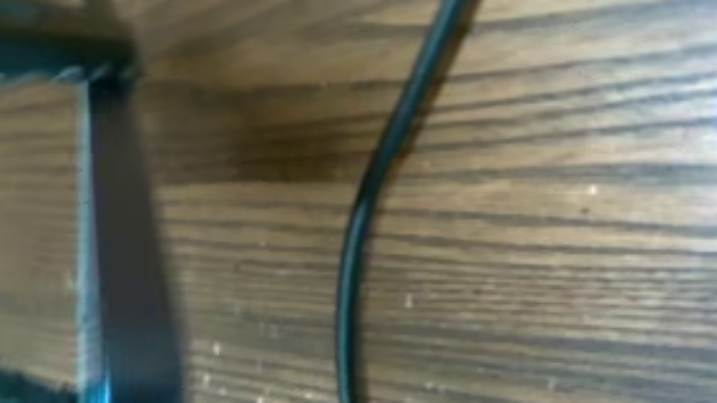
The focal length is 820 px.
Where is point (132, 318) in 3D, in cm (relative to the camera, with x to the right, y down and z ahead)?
(-2.1, 1.1, 7.3)

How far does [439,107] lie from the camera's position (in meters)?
0.191

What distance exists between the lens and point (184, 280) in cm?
23.7

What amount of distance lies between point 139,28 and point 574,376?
0.154m

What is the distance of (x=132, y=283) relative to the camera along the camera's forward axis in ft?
0.261

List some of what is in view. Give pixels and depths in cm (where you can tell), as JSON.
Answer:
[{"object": "edge-on phone", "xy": [134, 384], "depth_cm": 6.5}, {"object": "black cable", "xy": [441, 31]}]

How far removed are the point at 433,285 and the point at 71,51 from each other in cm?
10.5

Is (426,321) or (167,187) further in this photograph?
(167,187)

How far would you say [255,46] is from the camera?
0.218 meters

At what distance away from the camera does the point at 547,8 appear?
177mm

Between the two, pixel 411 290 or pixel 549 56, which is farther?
pixel 411 290

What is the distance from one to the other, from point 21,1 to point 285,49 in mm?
92

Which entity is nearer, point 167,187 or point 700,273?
point 700,273

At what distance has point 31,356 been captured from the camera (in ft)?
0.931

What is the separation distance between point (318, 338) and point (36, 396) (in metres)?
0.077

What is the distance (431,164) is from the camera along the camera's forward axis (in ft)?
0.633

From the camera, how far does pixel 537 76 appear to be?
7.05 inches

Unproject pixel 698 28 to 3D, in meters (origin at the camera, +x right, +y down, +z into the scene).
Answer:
(0.060, -0.031, 0.163)
